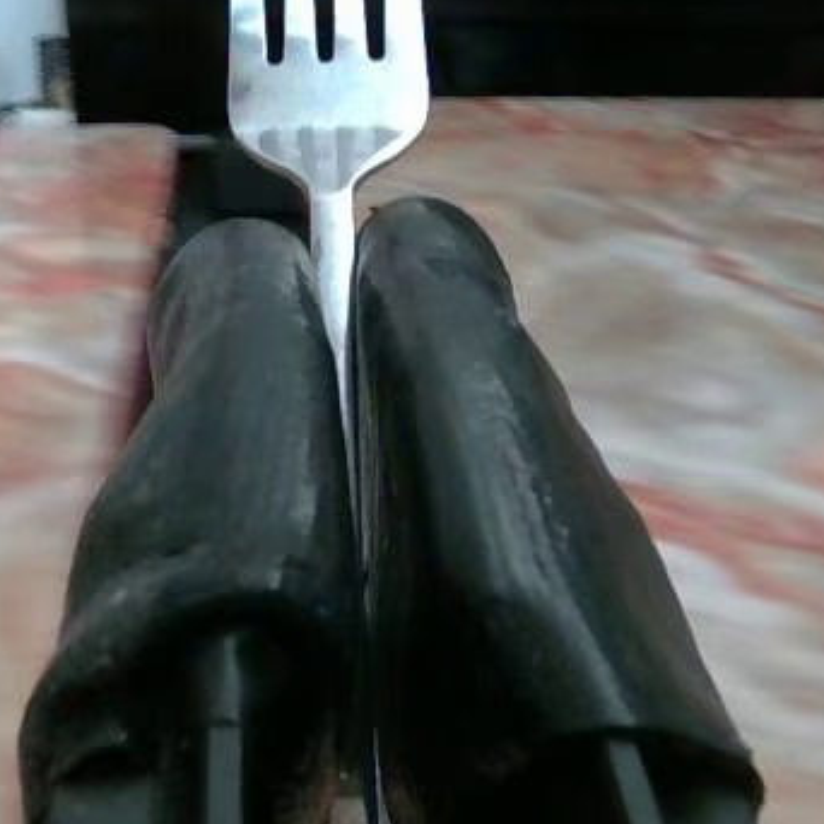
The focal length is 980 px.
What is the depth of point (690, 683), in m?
0.07
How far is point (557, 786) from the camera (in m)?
0.07
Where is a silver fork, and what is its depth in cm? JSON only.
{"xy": [326, 121], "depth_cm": 11.1}
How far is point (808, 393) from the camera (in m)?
0.38
